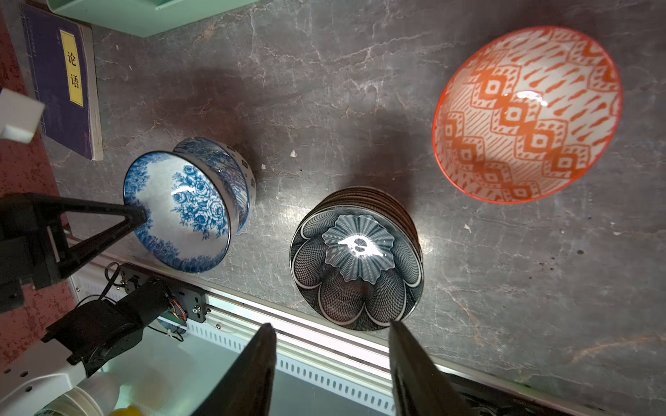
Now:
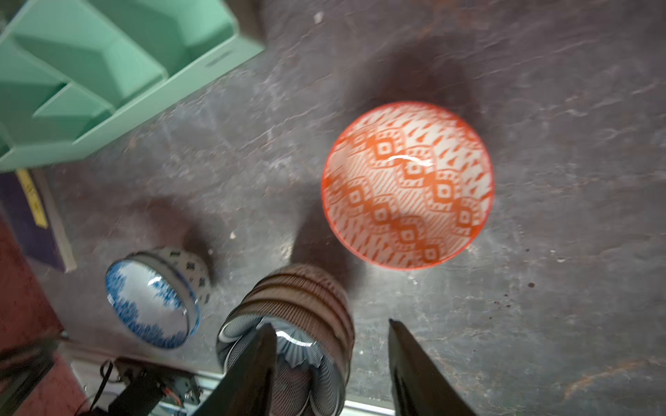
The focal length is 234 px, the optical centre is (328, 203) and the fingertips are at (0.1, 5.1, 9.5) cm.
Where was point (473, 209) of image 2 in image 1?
[578, 154]
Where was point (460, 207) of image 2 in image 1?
[559, 155]
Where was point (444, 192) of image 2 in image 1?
[539, 143]
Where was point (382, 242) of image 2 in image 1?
[467, 177]
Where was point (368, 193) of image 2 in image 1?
[460, 131]
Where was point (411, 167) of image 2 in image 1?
[510, 114]
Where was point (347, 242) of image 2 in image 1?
[441, 167]
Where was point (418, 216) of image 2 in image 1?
[503, 162]
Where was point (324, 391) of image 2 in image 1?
[380, 305]
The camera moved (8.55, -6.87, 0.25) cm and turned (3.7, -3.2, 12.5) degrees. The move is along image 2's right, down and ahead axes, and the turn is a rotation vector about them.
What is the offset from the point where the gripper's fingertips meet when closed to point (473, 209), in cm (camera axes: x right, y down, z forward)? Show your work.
Match in image 1: (578, 154)
Lens distortion: small
Corrected for the turn = (578, 154) rotated by (-3.7, 3.2, -12.5) degrees = (586, 111)
Parallax in x = 586 - 473 = 113 px
Pixels from centre = 586 - 328 = 258 px
Depth = (focal length × move right - pixels from centre × move ahead) / parallax = (234 × 8.55 - 258 × 0.25) / 113 = (2000.7 - 64.5) / 113 = 1936.2 / 113 = 17.1 cm
Right of the camera = (x - centre x) × depth / focal length = (473 - 328) × 17.1 / 234 = 10.6 cm
Down from the camera = (y - centre y) × depth / focal length = (209 - 203) × 17.1 / 234 = 0.4 cm
Offset = (right, down, depth) - fingertips = (10.6, 0.4, 17.1) - (0.1, 5.1, 9.5) = (10.5, -4.7, 7.6) cm
Between the fingers? no
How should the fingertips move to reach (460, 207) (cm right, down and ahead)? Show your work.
Match in image 1: (559, 155)
Lens distortion: small
Corrected for the turn = (559, 155) rotated by (-3.7, 3.2, -12.5) degrees = (566, 116)
Parallax in x = 566 - 460 = 106 px
Pixels from centre = 566 - 328 = 238 px
Depth = (focal length × move right - pixels from centre × move ahead) / parallax = (234 × 8.55 - 238 × 0.25) / 106 = (2000.7 - 59.5) / 106 = 1941.2 / 106 = 18.3 cm
Right of the camera = (x - centre x) × depth / focal length = (460 - 328) × 18.3 / 234 = 10.3 cm
Down from the camera = (y - centre y) × depth / focal length = (207 - 203) × 18.3 / 234 = 0.3 cm
Offset = (right, down, depth) - fingertips = (10.3, 0.3, 18.3) - (0.1, 5.1, 9.5) = (10.2, -4.8, 8.8) cm
Between the fingers? no
